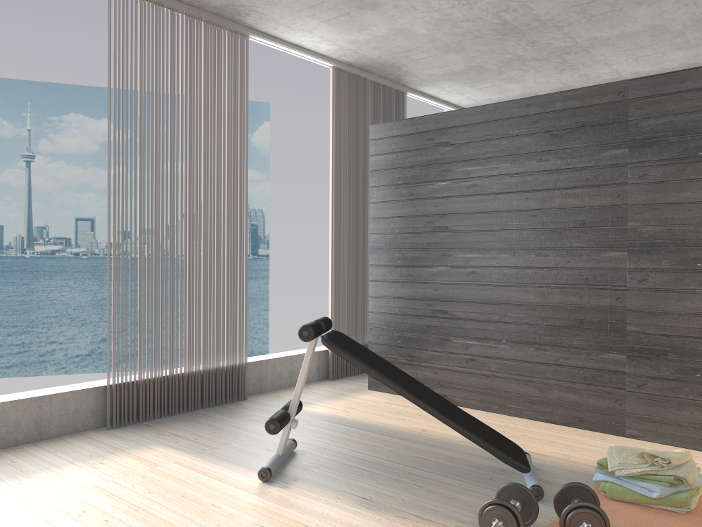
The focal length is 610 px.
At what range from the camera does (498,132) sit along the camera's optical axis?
4.18 metres

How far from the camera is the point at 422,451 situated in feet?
11.0

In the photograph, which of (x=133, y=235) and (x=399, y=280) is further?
(x=133, y=235)

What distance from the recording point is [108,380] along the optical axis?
147 inches

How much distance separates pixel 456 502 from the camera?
2.66 metres

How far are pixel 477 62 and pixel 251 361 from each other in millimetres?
3171

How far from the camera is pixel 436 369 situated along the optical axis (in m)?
4.51

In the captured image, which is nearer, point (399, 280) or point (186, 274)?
point (186, 274)

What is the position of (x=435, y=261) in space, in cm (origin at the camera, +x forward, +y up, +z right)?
(452, 1, 63)

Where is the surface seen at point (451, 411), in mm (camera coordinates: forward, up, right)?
(2942, -715, 486)

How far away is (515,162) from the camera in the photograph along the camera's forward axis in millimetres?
4104

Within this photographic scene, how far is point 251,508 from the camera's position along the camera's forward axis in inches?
102

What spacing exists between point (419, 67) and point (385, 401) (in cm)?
292

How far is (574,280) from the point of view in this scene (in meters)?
3.84

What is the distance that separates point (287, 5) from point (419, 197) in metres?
1.64

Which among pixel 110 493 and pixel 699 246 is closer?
pixel 110 493

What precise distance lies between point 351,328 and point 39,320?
2945 centimetres

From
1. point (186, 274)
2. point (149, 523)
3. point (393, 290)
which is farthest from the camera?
point (393, 290)

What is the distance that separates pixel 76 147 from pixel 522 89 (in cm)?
2960

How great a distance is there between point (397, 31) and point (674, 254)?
8.21ft

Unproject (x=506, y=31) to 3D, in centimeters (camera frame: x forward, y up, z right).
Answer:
(454, 173, 116)

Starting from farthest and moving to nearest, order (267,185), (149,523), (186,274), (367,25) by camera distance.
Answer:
1. (267,185)
2. (367,25)
3. (186,274)
4. (149,523)

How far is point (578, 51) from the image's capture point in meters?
4.96
